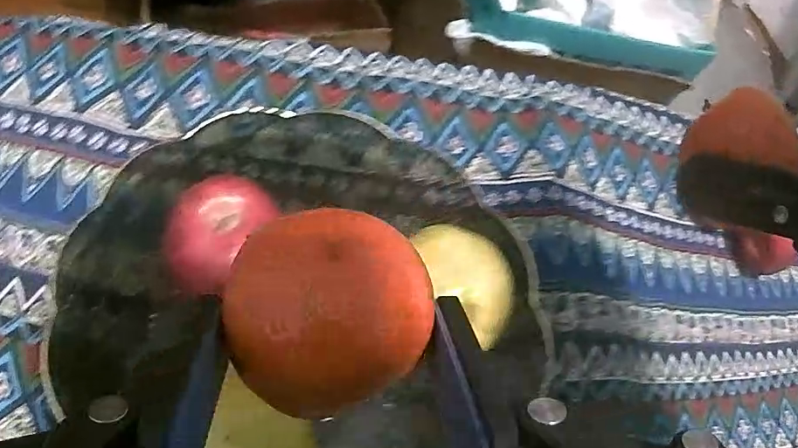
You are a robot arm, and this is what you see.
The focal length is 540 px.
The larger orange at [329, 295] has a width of 1.7 in.
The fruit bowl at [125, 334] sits 10.0 in from the camera.
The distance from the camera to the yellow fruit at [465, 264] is 9.2 in.
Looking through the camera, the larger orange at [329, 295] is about 4.0 in away.
